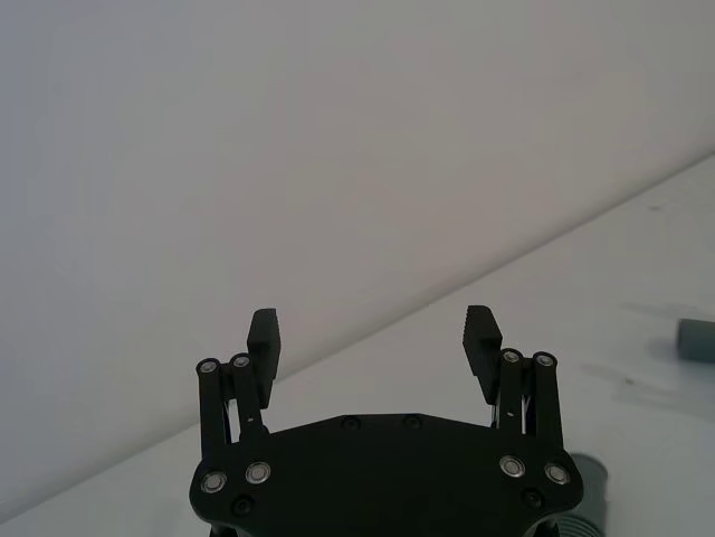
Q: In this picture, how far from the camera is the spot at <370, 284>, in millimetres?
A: About 411 mm
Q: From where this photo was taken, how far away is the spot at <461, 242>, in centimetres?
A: About 44.1 cm
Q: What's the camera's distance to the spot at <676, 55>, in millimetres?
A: About 472 mm
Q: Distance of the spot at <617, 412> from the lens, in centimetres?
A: About 26.1 cm
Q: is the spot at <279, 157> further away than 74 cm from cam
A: No
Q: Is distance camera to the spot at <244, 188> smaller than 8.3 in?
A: No
